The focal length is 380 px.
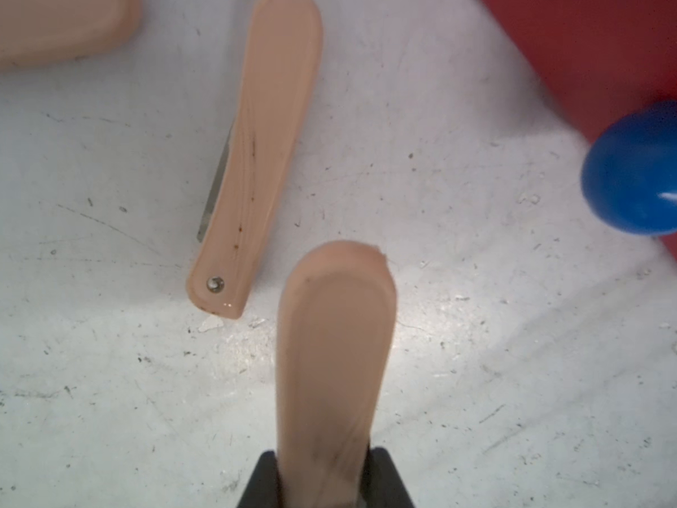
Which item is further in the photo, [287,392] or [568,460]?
[568,460]

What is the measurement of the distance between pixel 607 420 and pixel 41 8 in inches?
10.13

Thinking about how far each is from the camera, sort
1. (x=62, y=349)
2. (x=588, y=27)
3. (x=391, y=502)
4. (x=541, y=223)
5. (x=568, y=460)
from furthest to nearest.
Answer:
(x=568, y=460) → (x=541, y=223) → (x=62, y=349) → (x=588, y=27) → (x=391, y=502)

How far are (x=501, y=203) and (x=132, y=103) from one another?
0.130m

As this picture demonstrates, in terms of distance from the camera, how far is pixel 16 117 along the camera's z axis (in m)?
0.108

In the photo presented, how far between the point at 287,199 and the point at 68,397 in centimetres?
10.8

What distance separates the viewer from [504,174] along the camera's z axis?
5.59 inches

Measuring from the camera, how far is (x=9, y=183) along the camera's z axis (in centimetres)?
11.2

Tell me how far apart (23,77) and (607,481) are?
0.937 feet

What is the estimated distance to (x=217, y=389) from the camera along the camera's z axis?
0.476ft

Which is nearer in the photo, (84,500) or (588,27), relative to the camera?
(588,27)

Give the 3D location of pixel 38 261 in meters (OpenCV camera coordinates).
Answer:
(-0.102, 0.003, 0.120)

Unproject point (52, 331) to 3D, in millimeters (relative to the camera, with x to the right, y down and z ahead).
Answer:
(-102, 26, 127)

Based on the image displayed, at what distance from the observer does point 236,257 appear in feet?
0.402

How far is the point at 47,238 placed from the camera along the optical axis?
0.118 m

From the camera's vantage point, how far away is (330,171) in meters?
0.130

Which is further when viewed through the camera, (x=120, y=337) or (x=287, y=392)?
(x=120, y=337)

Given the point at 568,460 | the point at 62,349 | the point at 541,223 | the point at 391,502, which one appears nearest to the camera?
the point at 391,502

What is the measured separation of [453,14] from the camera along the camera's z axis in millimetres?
124

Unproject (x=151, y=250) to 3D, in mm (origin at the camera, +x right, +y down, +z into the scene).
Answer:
(-65, -1, 126)

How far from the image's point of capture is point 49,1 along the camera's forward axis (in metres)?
0.094

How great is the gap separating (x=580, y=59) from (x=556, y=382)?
0.123 metres

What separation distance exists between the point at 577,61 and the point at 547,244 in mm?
64
